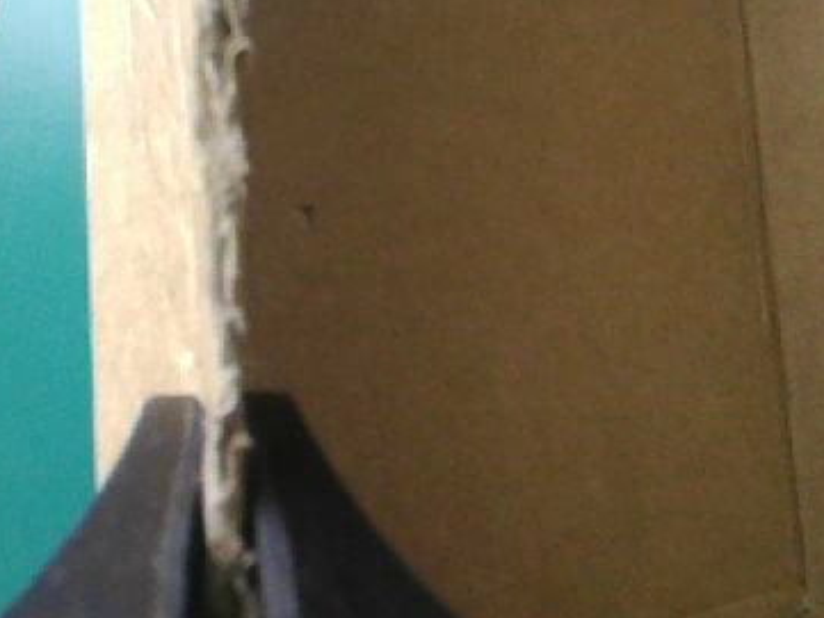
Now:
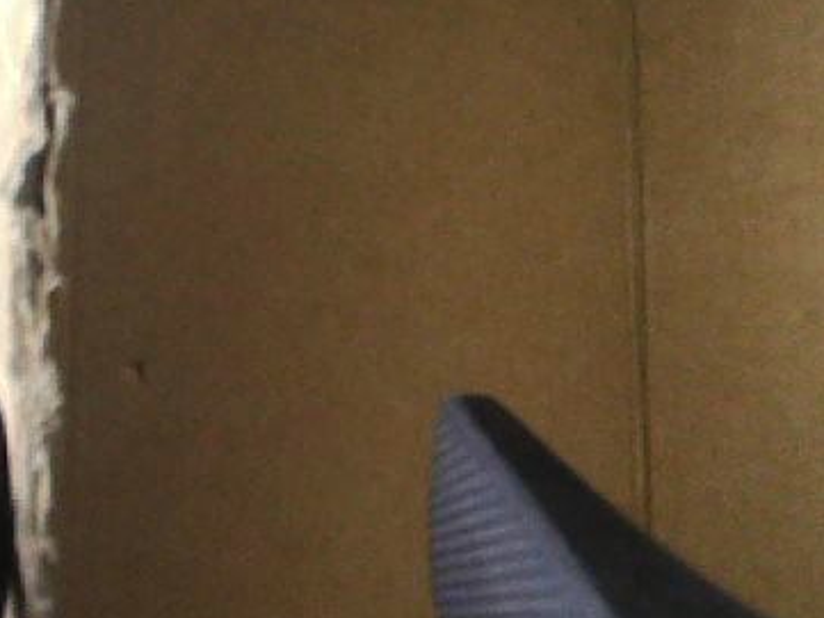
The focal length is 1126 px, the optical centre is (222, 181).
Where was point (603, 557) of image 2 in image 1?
on the gripper
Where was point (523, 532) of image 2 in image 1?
on the gripper
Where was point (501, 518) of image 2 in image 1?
on the gripper
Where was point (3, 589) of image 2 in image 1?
on the gripper
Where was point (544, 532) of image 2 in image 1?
on the gripper
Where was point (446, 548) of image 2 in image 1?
on the gripper
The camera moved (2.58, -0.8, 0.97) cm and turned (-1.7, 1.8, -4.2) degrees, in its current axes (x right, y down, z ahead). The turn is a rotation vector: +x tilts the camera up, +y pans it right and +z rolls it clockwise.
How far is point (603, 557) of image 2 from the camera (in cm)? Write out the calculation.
In image 1: it moves with the camera, so can't triangulate
Depth ≈ 8.5 cm
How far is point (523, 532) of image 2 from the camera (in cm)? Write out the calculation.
In image 1: it moves with the camera, so can't triangulate
Depth ≈ 9.1 cm
